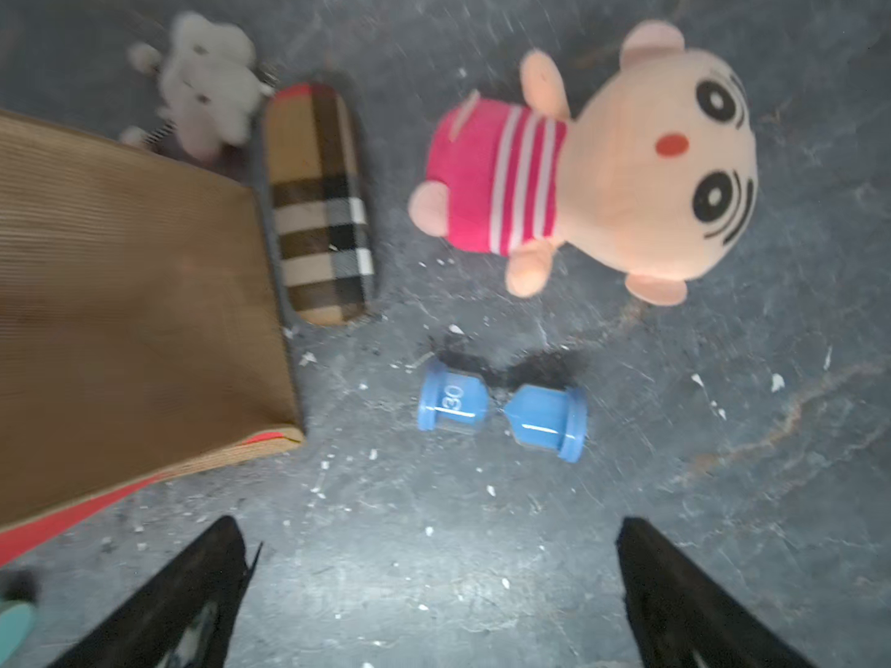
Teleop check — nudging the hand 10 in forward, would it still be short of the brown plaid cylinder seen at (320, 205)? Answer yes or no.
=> no
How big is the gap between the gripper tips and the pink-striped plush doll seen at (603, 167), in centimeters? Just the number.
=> 17.9
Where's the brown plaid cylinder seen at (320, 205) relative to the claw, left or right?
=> left
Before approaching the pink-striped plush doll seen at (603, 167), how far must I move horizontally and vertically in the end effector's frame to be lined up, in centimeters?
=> 8.0 right and 5.1 up
